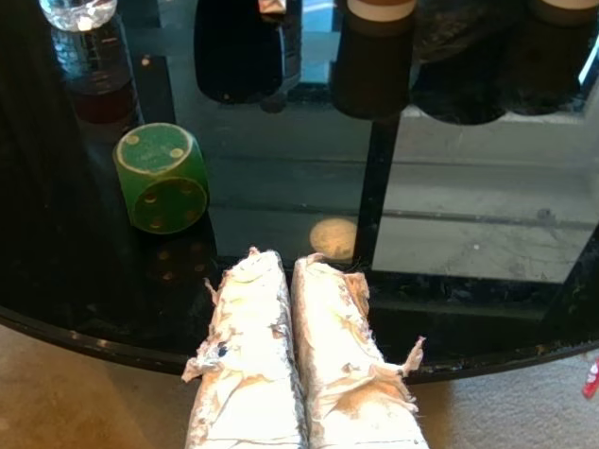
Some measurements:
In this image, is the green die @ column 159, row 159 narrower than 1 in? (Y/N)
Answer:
N
